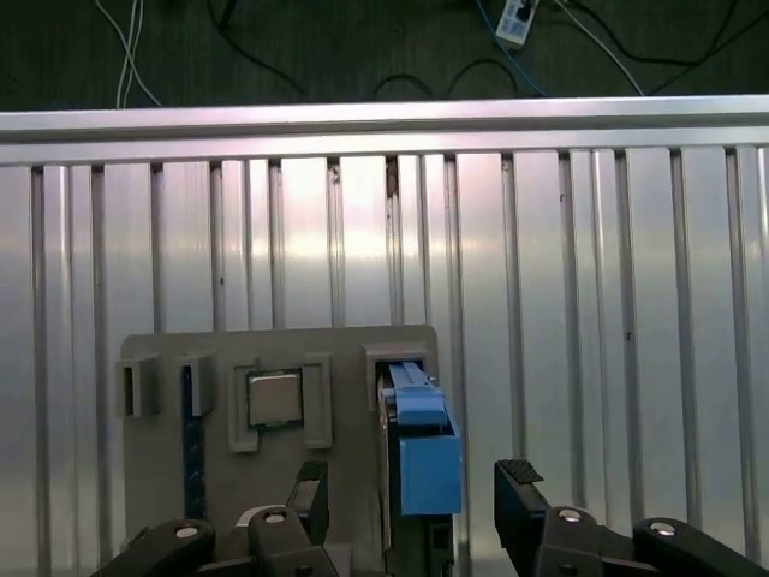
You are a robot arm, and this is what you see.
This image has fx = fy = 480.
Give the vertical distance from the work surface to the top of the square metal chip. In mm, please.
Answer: 21
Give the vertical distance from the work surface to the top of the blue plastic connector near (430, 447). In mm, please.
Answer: 163
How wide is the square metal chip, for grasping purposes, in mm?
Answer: 33
